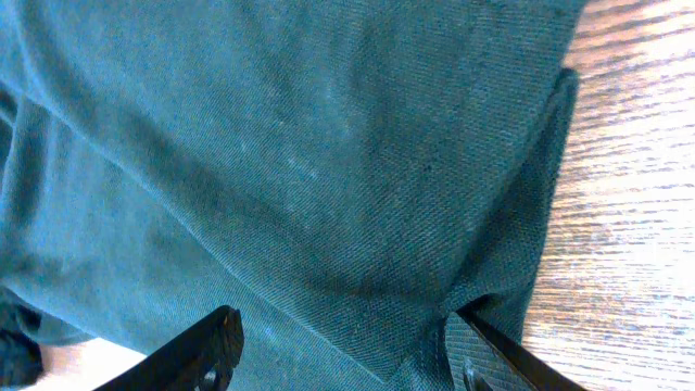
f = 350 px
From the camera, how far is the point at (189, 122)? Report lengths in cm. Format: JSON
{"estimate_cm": 13.4}

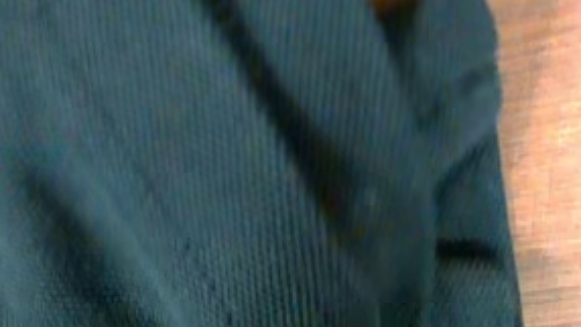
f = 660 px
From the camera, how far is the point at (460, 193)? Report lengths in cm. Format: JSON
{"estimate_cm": 9.0}

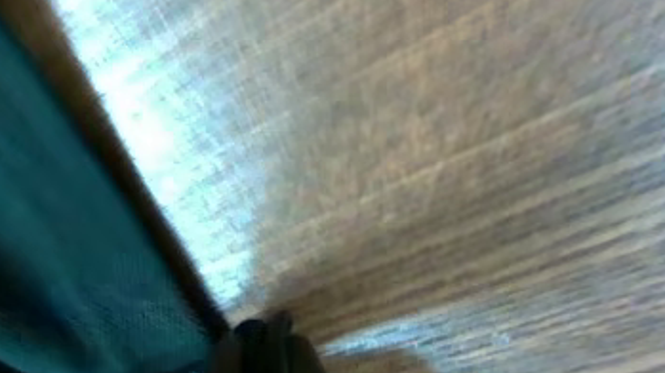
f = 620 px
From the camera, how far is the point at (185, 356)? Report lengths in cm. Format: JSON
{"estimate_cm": 10.7}

